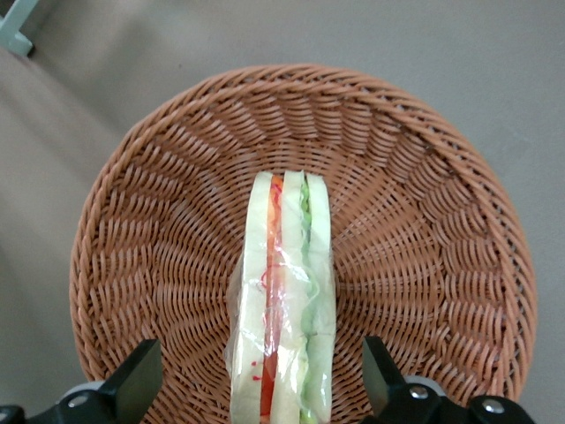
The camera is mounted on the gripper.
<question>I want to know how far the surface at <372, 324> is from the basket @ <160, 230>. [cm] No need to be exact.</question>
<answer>18</answer>
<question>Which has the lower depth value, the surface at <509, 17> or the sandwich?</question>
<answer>sandwich</answer>
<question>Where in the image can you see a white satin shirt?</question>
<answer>not visible</answer>
